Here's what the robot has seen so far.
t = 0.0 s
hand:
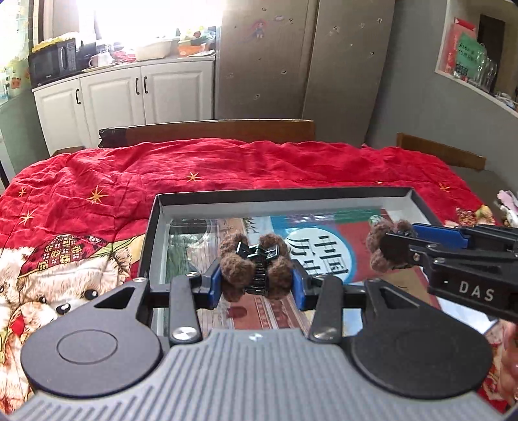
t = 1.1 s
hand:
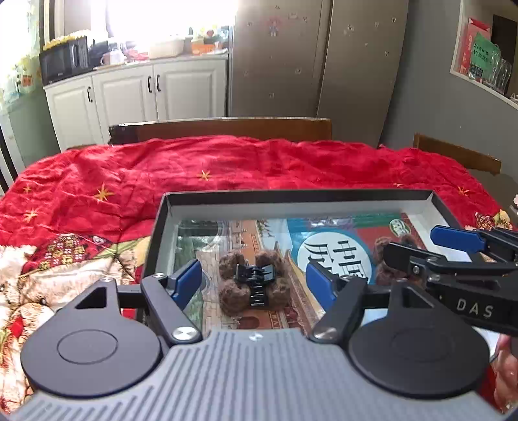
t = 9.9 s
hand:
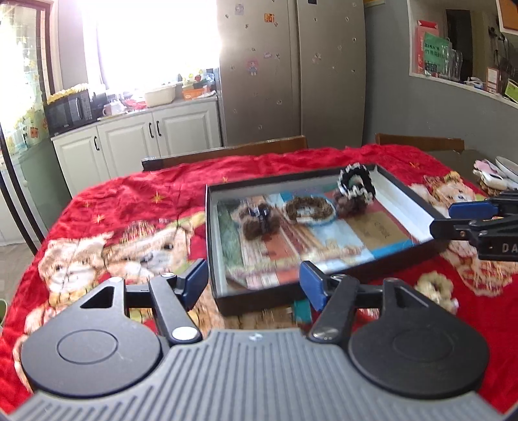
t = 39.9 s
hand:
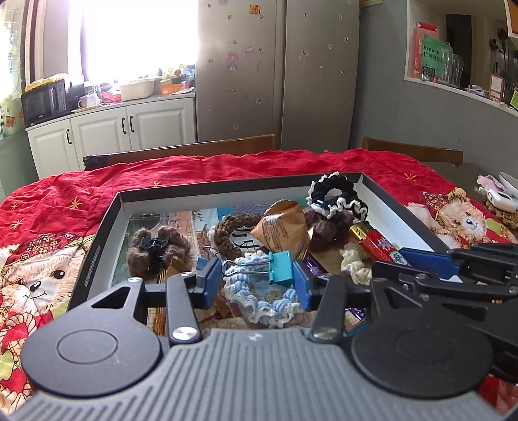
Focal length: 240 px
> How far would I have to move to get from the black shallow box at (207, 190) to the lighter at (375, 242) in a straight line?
Approx. 18.8 centimeters.
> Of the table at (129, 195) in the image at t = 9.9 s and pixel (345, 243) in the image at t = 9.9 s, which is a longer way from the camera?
The table at (129, 195) in the image at t = 9.9 s.
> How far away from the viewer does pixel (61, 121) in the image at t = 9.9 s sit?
Approx. 130.4 centimeters.
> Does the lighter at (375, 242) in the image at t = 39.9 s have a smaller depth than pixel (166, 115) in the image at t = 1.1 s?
Yes.
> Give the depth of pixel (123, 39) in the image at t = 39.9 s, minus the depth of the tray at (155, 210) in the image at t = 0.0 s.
117.5 centimeters.
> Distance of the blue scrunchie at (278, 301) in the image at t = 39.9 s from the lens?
Approx. 16.2 centimeters.
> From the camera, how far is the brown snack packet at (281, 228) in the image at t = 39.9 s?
Approx. 18.6 centimeters.
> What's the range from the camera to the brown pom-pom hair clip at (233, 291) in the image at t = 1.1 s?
Approx. 15.1 centimeters.
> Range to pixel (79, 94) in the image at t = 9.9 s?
Approx. 124.5 centimeters.
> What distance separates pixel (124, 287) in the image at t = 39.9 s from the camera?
Approx. 8.5 centimeters.
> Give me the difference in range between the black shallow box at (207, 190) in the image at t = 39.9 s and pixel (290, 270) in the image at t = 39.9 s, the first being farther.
Approx. 12.5 centimeters.
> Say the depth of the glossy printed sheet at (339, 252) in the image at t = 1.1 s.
Approx. 21.5 centimeters.
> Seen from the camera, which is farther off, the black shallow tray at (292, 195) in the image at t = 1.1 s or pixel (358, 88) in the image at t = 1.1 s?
Pixel (358, 88) in the image at t = 1.1 s.
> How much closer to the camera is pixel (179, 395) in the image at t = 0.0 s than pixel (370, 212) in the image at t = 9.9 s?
31.1 centimeters.
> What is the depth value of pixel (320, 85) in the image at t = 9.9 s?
Approx. 126.1 centimeters.
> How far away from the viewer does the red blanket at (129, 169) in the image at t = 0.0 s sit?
Approx. 31.6 centimeters.
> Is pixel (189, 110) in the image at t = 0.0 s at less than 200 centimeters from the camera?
Yes.
